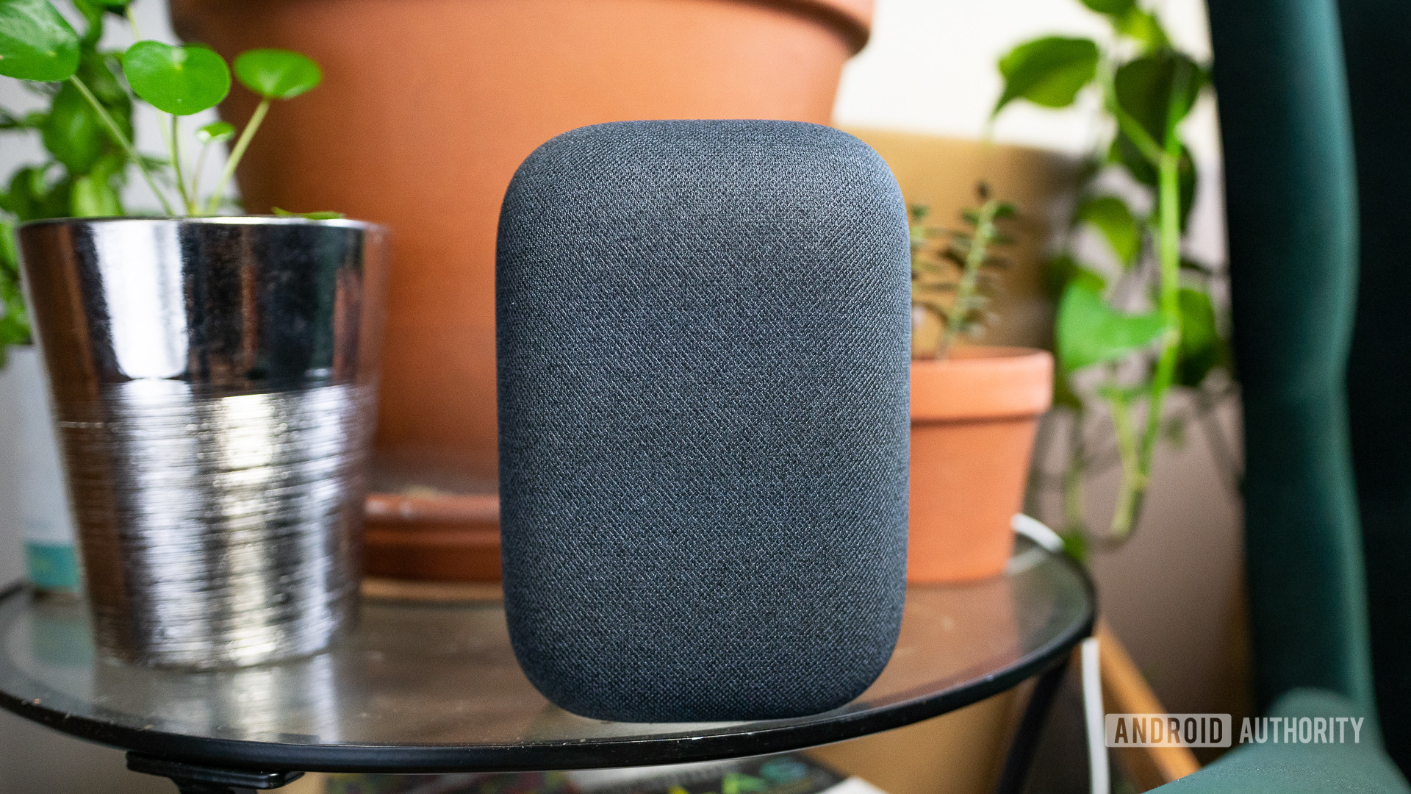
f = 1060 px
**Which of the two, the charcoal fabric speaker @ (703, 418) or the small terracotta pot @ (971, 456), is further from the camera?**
the small terracotta pot

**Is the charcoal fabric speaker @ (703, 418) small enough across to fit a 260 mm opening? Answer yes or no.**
yes

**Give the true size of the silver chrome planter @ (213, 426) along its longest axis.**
131 mm

